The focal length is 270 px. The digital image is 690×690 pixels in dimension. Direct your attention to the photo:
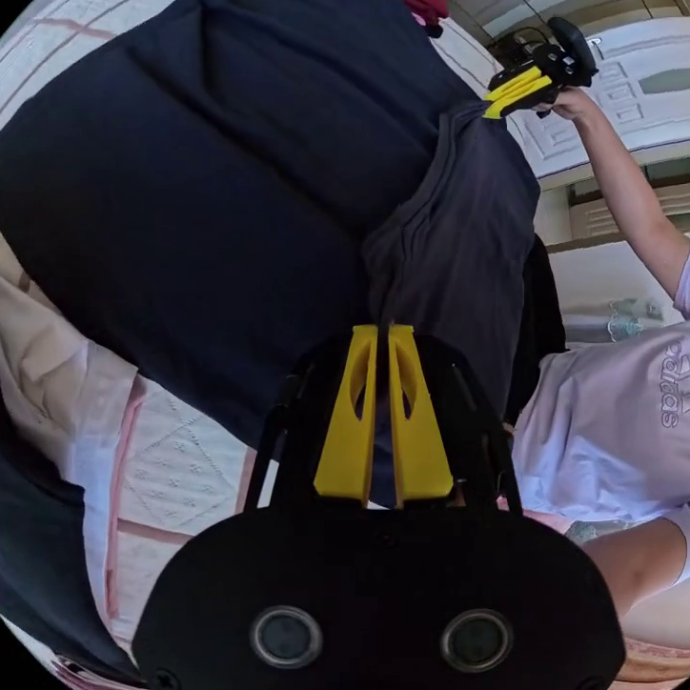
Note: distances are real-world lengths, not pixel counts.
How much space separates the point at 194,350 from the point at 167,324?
21 mm

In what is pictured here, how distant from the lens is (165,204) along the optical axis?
0.121 meters

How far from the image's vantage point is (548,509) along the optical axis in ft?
1.100

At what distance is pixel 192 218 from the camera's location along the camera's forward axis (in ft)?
0.426

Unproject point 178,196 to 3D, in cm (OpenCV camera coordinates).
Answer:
(-9.9, -8.3, 12.4)

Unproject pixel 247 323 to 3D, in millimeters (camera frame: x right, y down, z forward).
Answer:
(-55, -12, 146)

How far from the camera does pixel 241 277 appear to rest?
14.4 cm

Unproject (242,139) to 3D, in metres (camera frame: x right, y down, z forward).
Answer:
(-0.071, -0.133, 0.138)

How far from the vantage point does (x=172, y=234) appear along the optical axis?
12.6 cm

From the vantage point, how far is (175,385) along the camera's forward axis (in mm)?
133

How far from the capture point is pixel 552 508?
328 mm

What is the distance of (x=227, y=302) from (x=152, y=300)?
43 mm

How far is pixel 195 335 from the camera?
13.5 centimetres

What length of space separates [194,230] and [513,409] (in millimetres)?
520

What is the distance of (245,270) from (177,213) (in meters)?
0.054

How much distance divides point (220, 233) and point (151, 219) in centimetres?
4.4

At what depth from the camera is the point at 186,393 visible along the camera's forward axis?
0.136 meters
